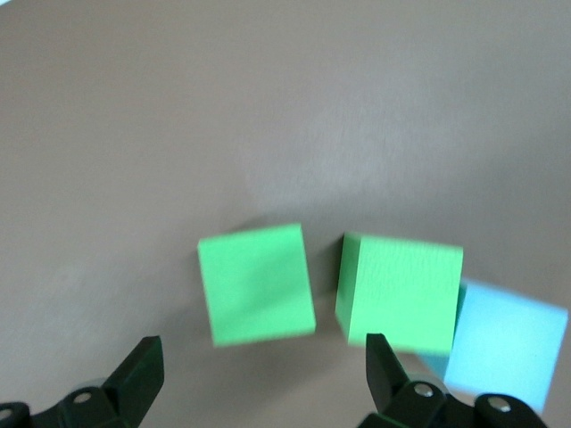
> how much do i slide the jaws over and up or down so they're lined up on the light blue block at (504, 357)
Tell me briefly.
Approximately 13.8 centimeters right and 2.8 centimeters down.
> Along the gripper's pointing direction, would the light blue block at (504, 357) lie beyond a 2 centimeters advance?
yes
